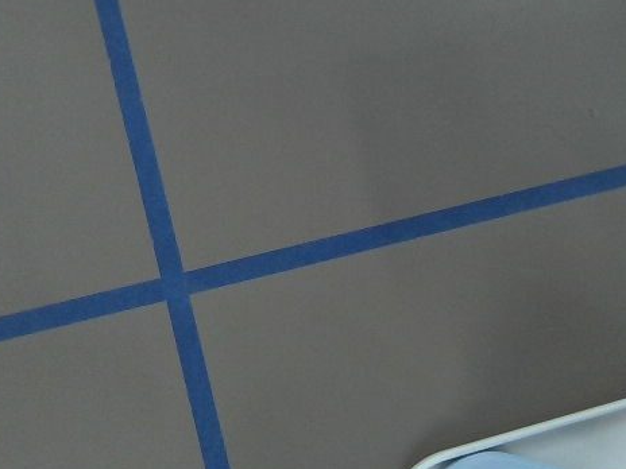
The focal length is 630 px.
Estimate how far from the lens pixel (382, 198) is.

11.0 in

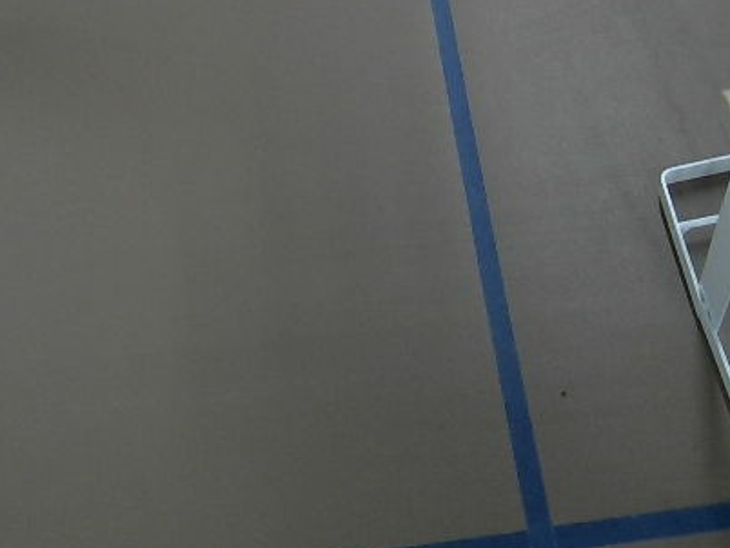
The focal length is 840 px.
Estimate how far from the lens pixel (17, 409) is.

17.1 in

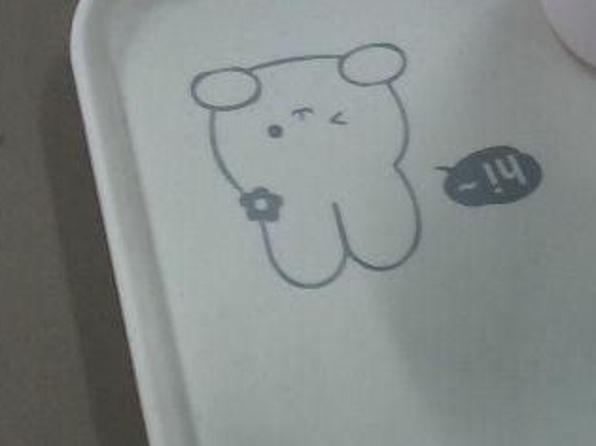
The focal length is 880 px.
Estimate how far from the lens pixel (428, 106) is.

9.6 in

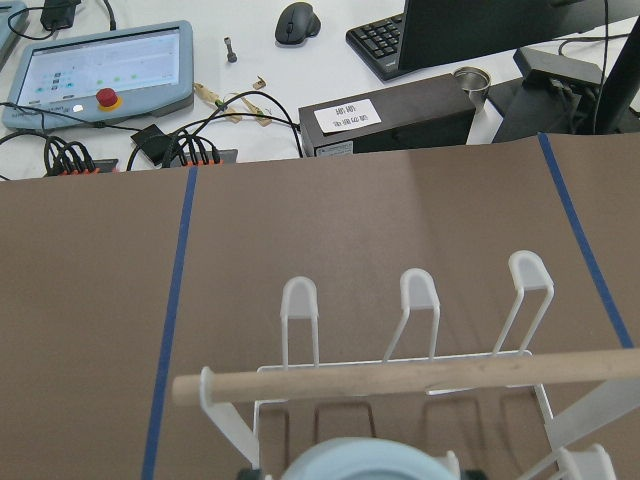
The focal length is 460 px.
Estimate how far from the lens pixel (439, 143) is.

25.5 in

